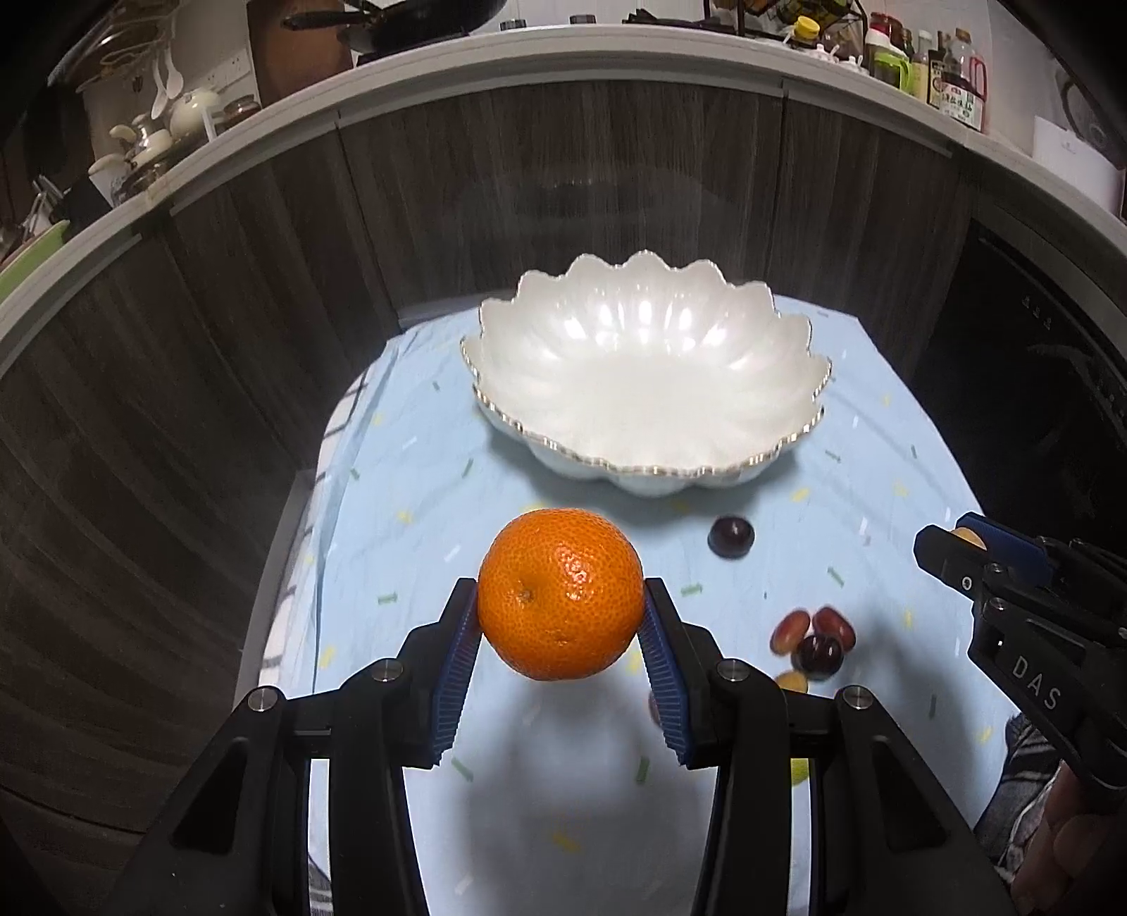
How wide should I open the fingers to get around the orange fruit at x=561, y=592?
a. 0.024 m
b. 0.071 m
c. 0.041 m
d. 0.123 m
c. 0.041 m
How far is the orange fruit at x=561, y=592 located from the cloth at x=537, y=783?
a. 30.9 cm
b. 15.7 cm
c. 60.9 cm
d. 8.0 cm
b. 15.7 cm
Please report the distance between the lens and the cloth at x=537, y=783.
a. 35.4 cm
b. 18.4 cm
b. 18.4 cm
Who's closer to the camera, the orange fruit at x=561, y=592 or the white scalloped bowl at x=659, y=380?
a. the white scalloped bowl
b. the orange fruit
b. the orange fruit
